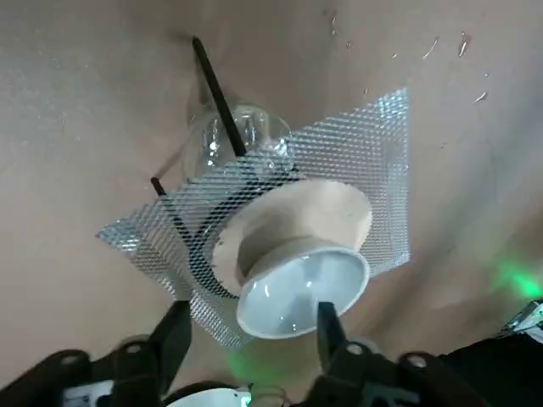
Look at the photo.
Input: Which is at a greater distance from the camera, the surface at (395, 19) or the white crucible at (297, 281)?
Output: The surface at (395, 19) sits farther back.
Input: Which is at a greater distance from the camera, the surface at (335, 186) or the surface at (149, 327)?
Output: The surface at (149, 327) sits farther back.
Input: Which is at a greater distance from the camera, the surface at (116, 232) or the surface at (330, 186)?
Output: The surface at (330, 186) sits farther back.
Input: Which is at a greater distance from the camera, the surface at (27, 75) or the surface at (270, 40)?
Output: The surface at (270, 40) sits farther back.
